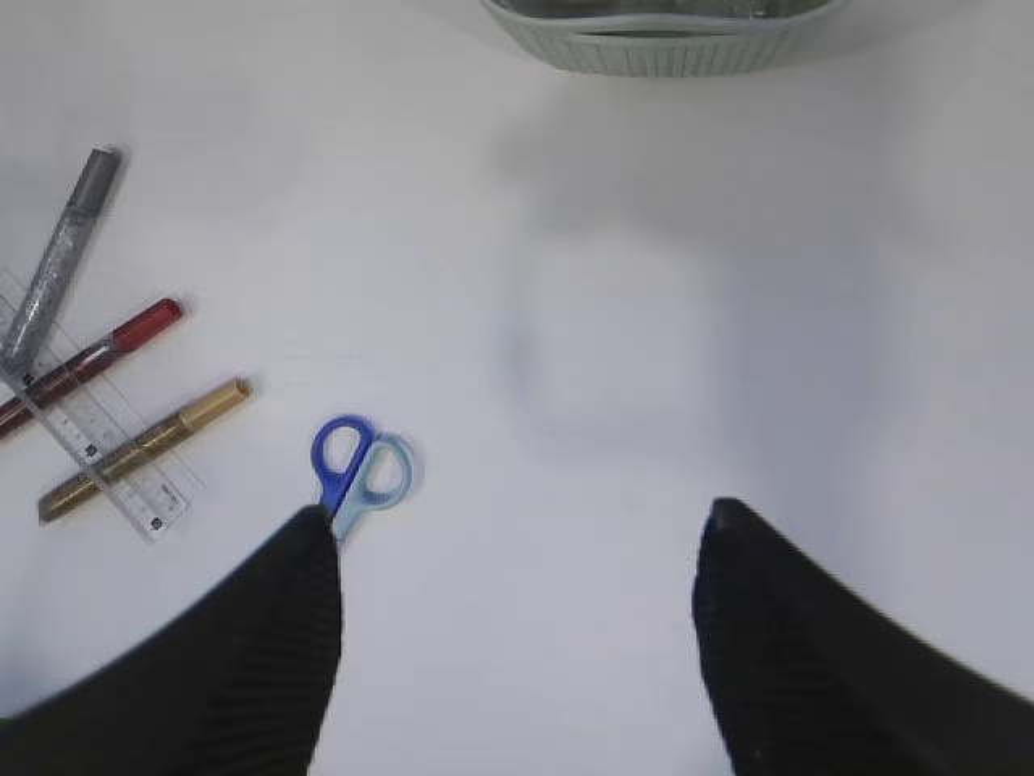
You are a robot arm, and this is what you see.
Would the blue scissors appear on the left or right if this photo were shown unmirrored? left
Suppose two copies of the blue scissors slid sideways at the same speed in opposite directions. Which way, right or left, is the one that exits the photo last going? right
